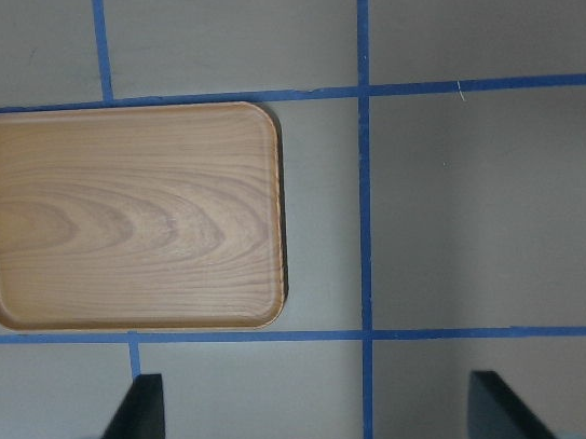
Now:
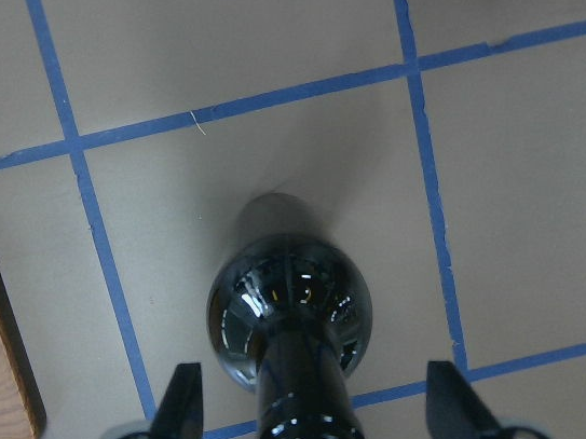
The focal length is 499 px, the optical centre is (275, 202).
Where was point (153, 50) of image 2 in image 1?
[442, 30]
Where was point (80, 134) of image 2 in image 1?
[370, 84]
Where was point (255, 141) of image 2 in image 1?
[501, 112]
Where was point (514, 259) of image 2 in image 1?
out of view
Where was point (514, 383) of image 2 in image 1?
out of view
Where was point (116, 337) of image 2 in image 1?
[356, 242]
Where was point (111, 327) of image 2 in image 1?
[354, 234]
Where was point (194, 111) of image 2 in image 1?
[460, 81]
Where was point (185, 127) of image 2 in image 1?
[450, 92]
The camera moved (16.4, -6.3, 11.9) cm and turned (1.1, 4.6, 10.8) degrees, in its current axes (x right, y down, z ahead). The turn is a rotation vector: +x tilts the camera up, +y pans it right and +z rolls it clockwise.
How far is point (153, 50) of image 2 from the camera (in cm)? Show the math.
Match in image 1: (442, 30)
Lens distortion: small
With the camera's turn undone = (442, 30) rotated by (-1.1, -4.6, -10.8) degrees = (365, 20)
Disparity in x = 365 - 153 = 212 px
Pixels from centre = 365 - 275 = 90 px
Depth = (focal length × move right - pixels from centre × move ahead) / disparity = (499 × 16.4 - 90 × 11.9) / 212 = (8183.6 - 1071) / 212 = 7112.6 / 212 = 33.6 cm
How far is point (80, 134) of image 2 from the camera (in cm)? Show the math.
Match in image 1: (370, 84)
Lens distortion: small
With the camera's turn undone = (370, 84) rotated by (-1.1, -4.6, -10.8) degrees = (306, 83)
Disparity in x = 306 - 80 = 226 px
Pixels from centre = 306 - 275 = 31 px
Depth = (focal length × move right - pixels from centre × move ahead) / disparity = (499 × 16.4 - 31 × 11.9) / 226 = (8183.6 - 368.9) / 226 = 7814.7 / 226 = 34.6 cm
